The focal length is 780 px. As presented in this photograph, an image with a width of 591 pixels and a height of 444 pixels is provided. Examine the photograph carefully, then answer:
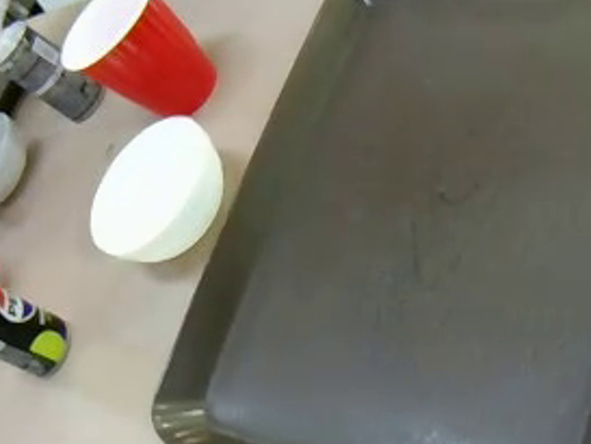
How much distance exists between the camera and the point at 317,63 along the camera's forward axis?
572 millimetres

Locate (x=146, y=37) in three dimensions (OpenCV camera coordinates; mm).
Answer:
(-117, -145, 600)

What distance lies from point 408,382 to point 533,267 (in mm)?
91

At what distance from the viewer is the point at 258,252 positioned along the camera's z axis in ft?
1.73

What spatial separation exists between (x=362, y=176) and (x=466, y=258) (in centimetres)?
10.5

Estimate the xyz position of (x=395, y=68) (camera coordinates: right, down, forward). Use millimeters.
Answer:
(67, -108, 540)

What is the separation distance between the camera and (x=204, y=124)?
2.137 ft

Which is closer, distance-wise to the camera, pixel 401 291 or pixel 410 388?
pixel 410 388

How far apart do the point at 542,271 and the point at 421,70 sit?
18.7 centimetres

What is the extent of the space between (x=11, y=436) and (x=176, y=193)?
261mm

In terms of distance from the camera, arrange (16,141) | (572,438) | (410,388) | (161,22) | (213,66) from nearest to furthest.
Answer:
(572,438) < (410,388) < (161,22) < (213,66) < (16,141)

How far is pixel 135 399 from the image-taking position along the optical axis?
21.27 inches

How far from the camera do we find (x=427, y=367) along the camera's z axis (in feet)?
1.34

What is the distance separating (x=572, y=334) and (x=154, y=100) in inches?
16.29

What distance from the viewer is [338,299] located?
46.6 cm

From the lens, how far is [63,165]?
0.77 metres

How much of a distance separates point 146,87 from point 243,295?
0.22 m

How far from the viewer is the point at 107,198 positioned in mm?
591

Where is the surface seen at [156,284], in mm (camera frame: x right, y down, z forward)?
(-105, 45, 585)

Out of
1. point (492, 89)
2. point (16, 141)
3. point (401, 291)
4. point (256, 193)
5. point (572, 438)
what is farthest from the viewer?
point (16, 141)

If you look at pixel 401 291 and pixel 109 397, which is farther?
pixel 109 397

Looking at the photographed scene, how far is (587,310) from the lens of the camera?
0.37 metres

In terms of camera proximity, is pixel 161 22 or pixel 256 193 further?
pixel 161 22
